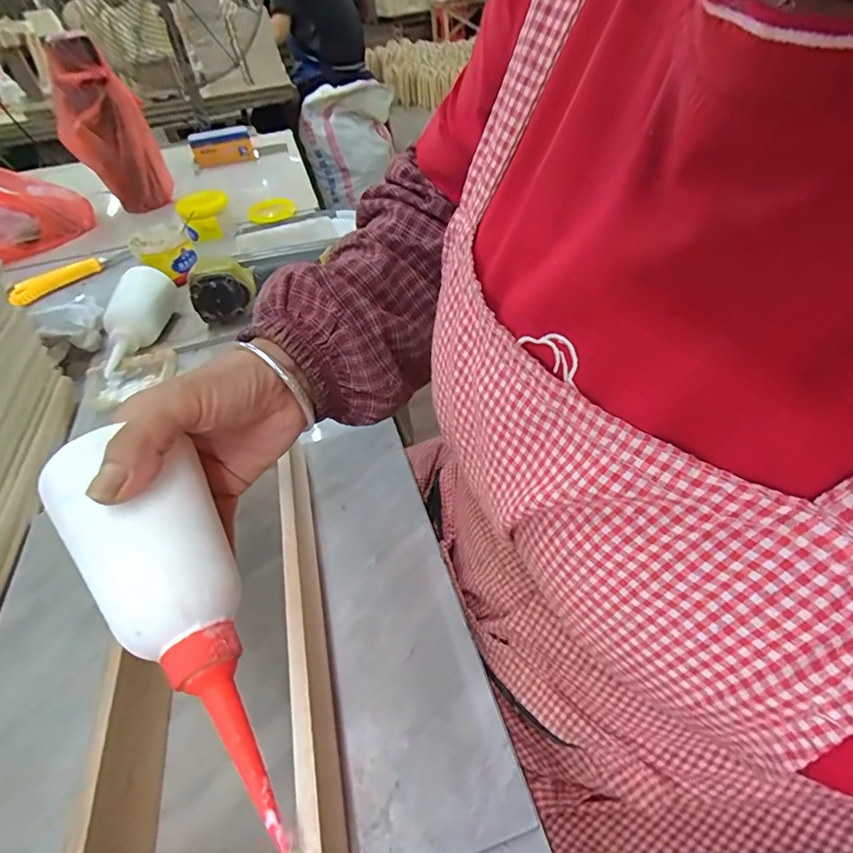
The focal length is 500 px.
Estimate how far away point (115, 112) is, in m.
0.810
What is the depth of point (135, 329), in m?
0.539
